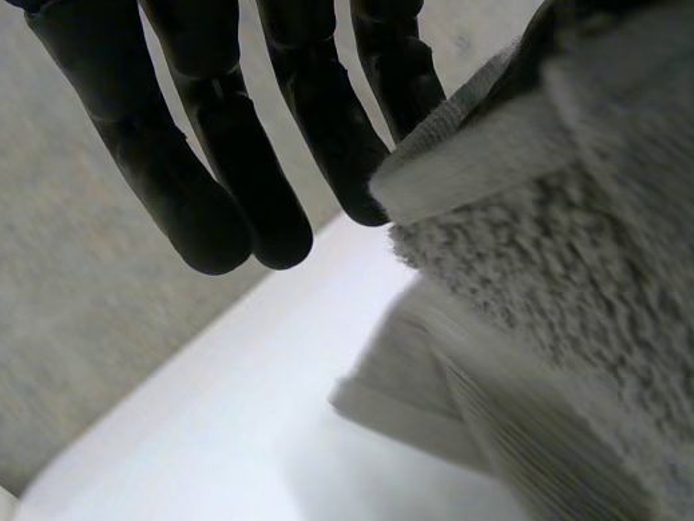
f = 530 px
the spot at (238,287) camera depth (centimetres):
65
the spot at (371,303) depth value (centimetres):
41
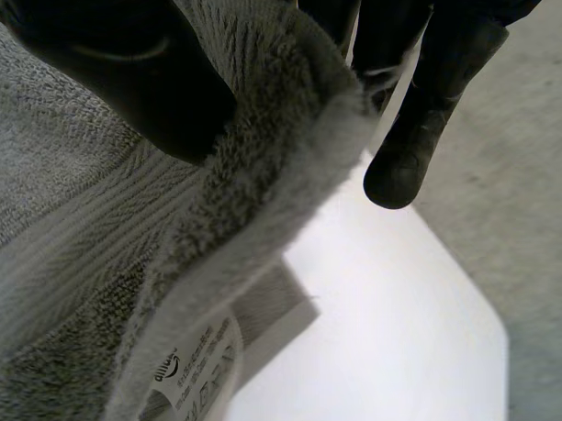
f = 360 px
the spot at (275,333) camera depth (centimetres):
28
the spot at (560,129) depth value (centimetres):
51
